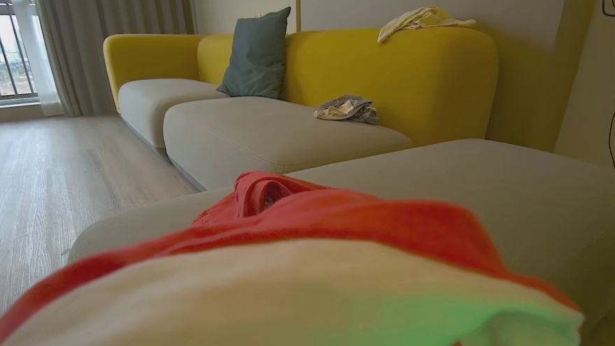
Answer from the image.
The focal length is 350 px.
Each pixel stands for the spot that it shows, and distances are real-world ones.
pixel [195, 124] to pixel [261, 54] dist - 0.59 m
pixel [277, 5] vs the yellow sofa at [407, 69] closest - the yellow sofa at [407, 69]
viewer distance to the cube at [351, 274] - no cube in view
